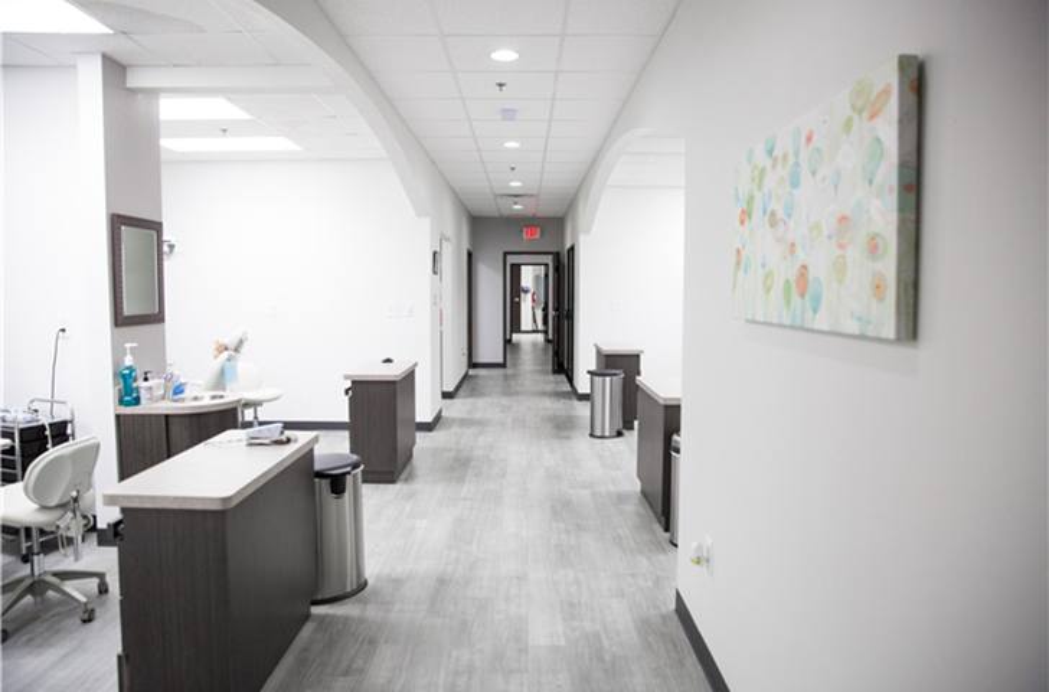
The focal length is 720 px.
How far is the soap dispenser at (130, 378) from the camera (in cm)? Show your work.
Endpoints: (129, 343), (129, 406)
Physical size ≈ 34.8 cm
Size in pixels = 406 - 343 = 63 px
Depth = focal length * physical size / size in pixels = 720 * 34.8 / 63 = 397.7 cm
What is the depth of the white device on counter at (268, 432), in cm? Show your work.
Endpoints: (245, 439), (290, 436)
Physical size ≈ 17.8 cm
Size in pixels = sqrt((290 - 245)^2 + (439 - 436)^2) = 45 px
Depth = focal length * physical size / size in pixels = 720 * 17.8 / 45 = 284.8 cm
